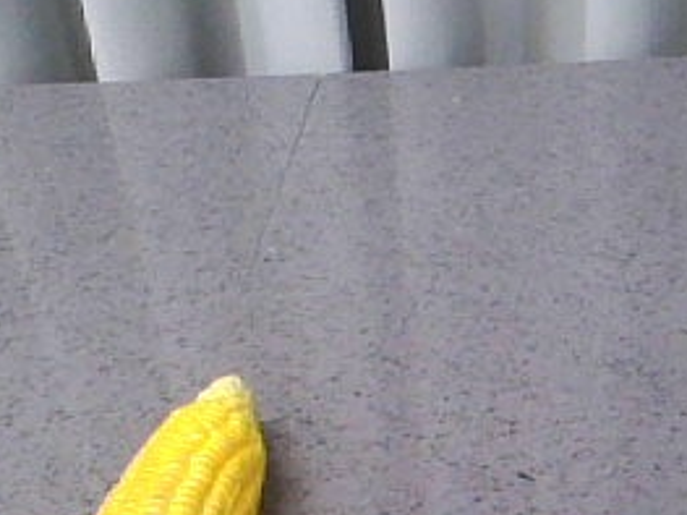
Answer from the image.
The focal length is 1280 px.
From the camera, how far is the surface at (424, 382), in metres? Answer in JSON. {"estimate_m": 0.489}
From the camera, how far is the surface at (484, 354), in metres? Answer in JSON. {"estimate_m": 0.502}
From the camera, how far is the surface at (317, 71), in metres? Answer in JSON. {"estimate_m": 0.775}
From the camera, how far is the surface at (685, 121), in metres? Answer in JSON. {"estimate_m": 0.661}
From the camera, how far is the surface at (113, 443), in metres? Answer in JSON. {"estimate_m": 0.476}
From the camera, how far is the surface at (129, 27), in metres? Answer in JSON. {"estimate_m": 0.783}
